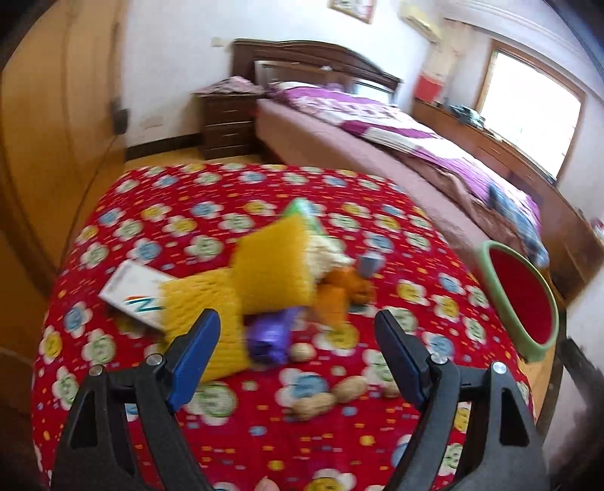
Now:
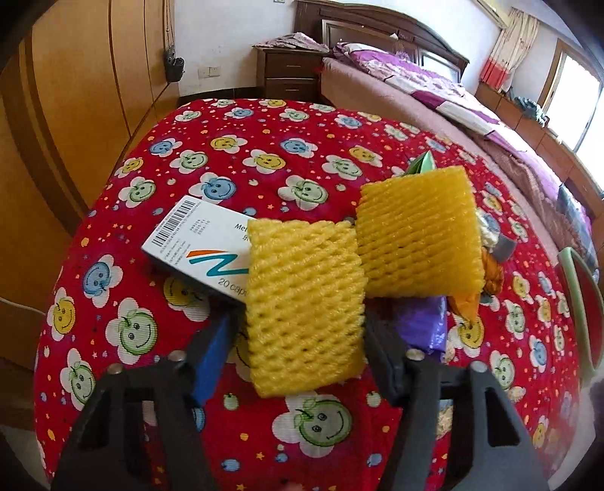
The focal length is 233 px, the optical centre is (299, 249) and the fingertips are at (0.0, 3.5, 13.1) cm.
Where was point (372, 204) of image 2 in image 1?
[240, 254]
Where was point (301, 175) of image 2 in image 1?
[205, 234]
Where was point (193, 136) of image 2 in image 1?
[130, 206]
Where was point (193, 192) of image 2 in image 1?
[131, 255]
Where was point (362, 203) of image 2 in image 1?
[238, 252]
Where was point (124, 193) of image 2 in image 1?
[86, 256]
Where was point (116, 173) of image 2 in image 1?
[78, 239]
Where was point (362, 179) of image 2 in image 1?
[252, 230]
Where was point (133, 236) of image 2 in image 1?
[95, 288]
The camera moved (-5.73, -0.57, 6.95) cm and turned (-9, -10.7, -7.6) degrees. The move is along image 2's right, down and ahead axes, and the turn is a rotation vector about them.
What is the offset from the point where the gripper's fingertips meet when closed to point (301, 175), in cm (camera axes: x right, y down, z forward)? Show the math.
Same point in image 1: (205, 234)
Lens distortion: too large to triangulate
Estimated depth ~ 19.4 cm
Right of the camera ~ 0.2 cm
Down from the camera ~ -6.4 cm
Offset = (right, down, depth) - fingertips = (0.2, -6.4, 19.4) - (0.0, 3.5, 13.1) = (0.2, -9.9, 6.3) cm
Would closing now pinch that exact spot? no
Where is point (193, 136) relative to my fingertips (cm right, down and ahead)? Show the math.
Same point in image 1: (130, 206)
Lens distortion: too large to triangulate
Estimated depth ~ 22.3 cm
Right of the camera ~ -12.2 cm
Down from the camera ~ -13.0 cm
Offset = (right, down, depth) - fingertips = (-12.2, -13.0, 22.3) - (0.0, 3.5, 13.1) = (-12.2, -16.5, 9.2) cm
Would closing now pinch that exact spot? no
